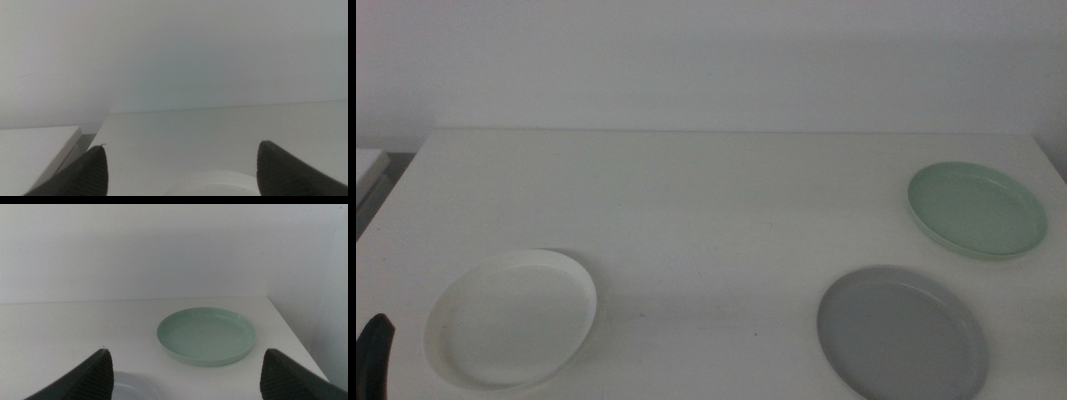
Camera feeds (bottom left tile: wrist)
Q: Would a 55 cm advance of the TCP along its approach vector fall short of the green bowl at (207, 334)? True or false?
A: False.
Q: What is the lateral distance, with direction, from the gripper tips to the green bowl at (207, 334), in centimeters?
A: Right 5.8 cm.
